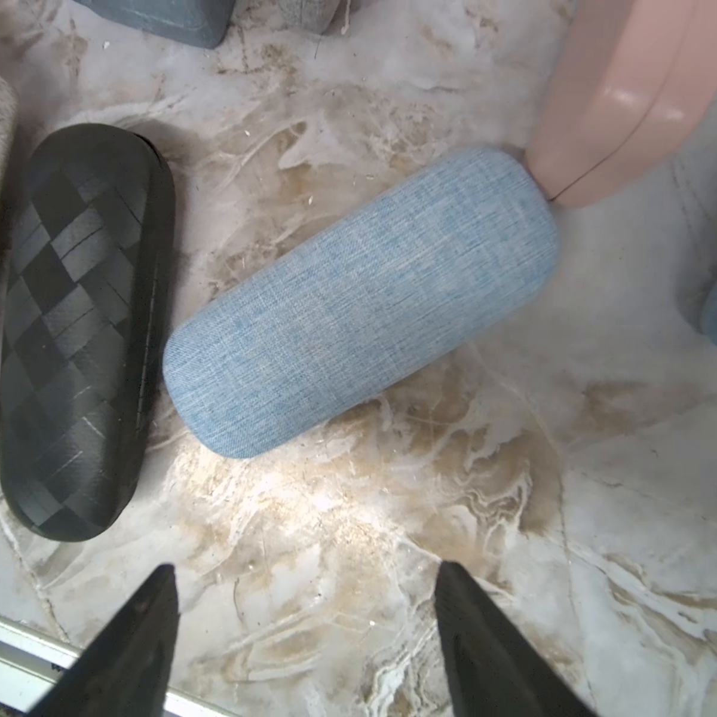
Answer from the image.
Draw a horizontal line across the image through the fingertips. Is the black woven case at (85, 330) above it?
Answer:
yes
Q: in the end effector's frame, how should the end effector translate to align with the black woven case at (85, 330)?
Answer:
87 mm left, 28 mm up
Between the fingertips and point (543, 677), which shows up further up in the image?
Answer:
the fingertips
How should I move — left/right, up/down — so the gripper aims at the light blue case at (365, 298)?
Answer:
19 mm right, 41 mm up
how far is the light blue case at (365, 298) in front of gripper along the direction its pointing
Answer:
roughly 76 mm
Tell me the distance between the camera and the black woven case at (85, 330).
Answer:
roughly 154 mm
